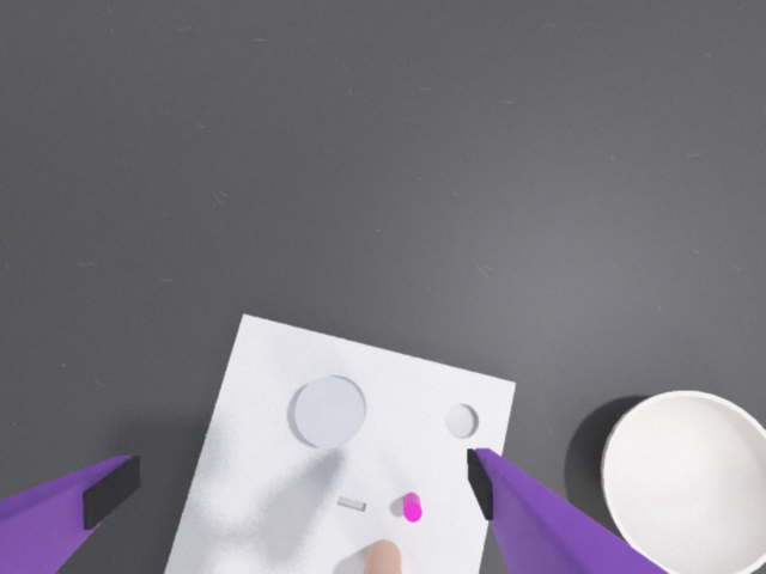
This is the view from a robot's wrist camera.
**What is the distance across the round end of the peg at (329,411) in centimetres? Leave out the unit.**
4

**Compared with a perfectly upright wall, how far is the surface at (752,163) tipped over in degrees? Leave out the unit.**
90

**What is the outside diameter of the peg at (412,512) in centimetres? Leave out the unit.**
1

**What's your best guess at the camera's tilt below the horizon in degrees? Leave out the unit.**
80

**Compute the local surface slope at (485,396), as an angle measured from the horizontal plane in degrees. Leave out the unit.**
0

